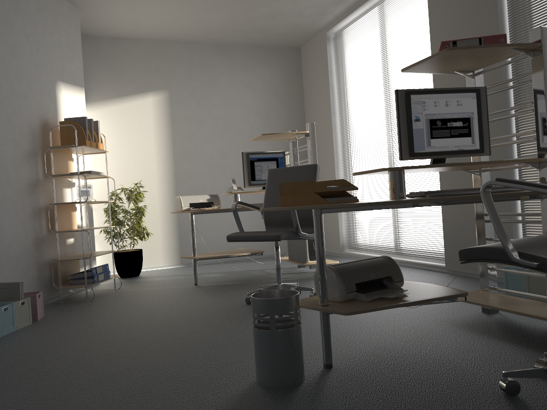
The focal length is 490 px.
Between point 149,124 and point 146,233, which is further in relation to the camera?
point 149,124

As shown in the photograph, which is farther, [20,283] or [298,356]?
[20,283]

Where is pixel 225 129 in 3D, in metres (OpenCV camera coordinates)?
(-0.66, -1.04, 6.72)

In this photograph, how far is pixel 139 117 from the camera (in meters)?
6.32

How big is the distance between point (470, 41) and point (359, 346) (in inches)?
66.1

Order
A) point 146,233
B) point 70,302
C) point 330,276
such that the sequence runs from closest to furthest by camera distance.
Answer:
point 330,276
point 70,302
point 146,233

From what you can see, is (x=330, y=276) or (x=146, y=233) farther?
(x=146, y=233)

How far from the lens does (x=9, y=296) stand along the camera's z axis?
3481mm

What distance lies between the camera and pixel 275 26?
6.22 m

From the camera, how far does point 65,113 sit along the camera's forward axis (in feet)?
16.1

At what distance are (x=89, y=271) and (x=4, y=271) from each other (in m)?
0.84

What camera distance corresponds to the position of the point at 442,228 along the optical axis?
4.64 m

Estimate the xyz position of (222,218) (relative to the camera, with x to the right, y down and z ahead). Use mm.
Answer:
(-697, 181, 6684)

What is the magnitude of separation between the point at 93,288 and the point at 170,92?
2.78m

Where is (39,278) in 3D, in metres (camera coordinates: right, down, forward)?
(-2.03, 0.64, 4.28)

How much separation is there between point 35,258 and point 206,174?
279cm

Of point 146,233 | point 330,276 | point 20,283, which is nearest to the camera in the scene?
point 330,276

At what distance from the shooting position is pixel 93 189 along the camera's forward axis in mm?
6104

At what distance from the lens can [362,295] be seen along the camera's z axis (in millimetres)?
2223

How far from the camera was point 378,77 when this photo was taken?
551 cm

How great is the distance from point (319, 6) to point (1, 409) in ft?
16.8

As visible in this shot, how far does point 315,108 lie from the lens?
6829 mm

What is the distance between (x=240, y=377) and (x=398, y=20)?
13.9ft
